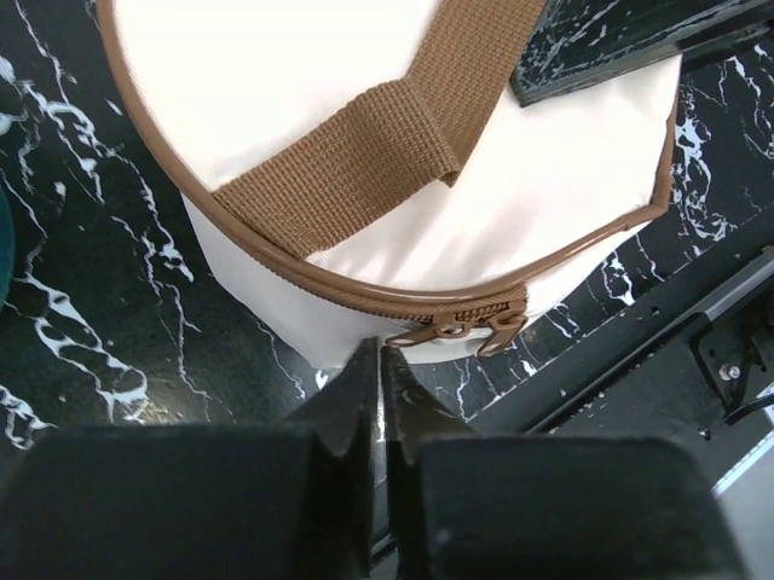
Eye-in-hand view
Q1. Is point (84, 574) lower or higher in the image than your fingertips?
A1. Lower.

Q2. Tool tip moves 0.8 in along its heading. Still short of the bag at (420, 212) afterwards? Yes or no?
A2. No.

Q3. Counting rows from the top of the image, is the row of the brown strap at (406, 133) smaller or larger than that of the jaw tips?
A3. Smaller.

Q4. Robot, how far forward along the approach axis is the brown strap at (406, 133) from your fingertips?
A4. ~1.1 cm.

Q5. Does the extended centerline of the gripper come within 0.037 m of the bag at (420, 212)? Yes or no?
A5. No.

